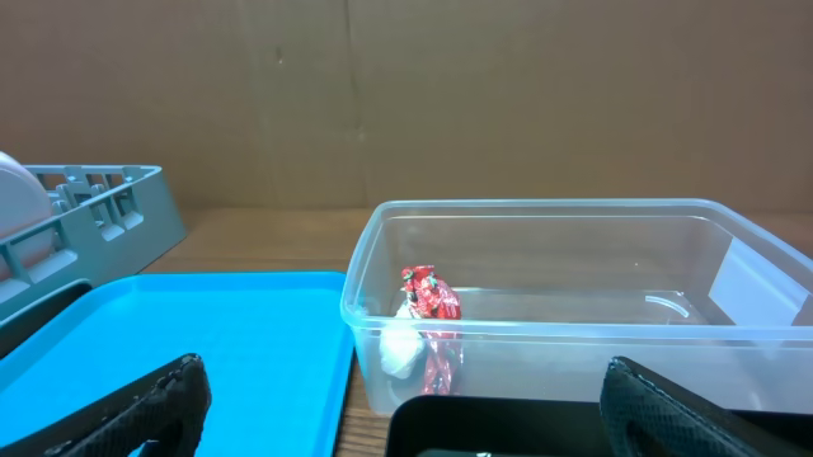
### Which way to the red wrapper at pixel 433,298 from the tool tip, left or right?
right

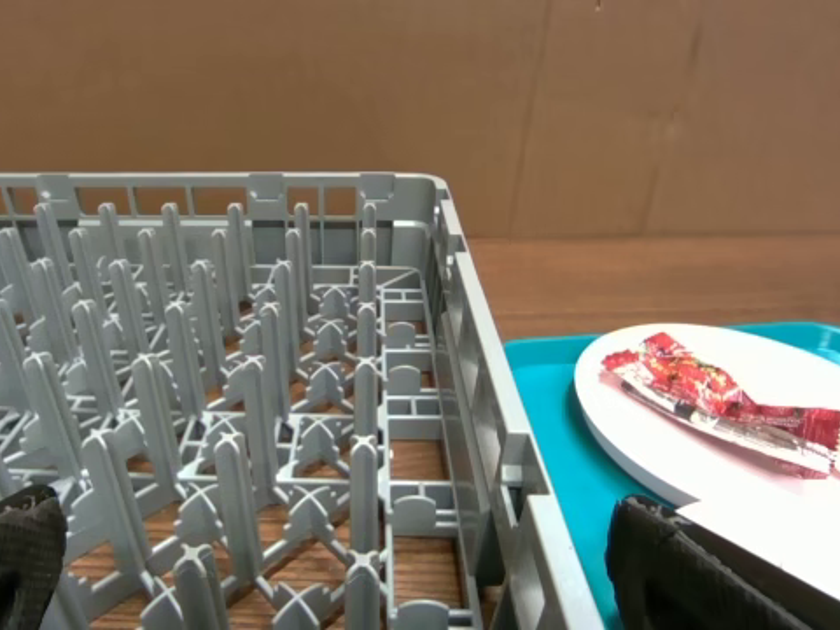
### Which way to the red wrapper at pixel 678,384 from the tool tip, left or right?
right

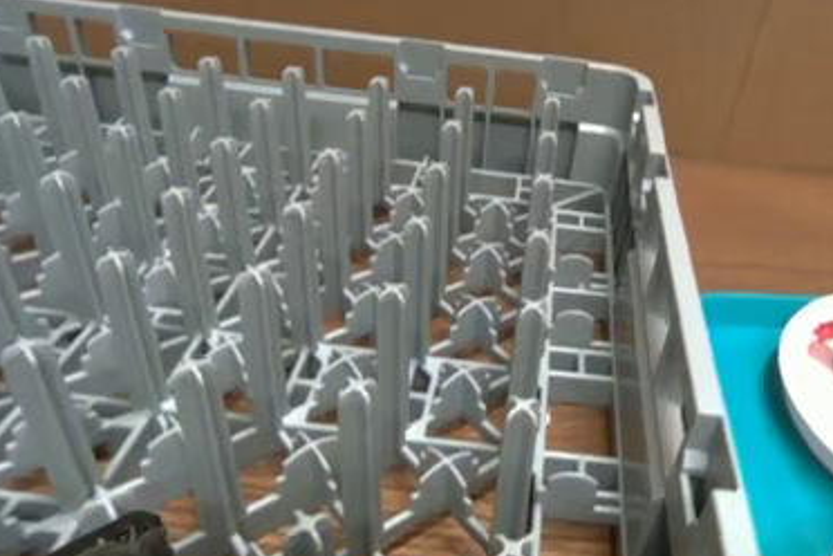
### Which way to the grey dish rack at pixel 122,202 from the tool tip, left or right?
left

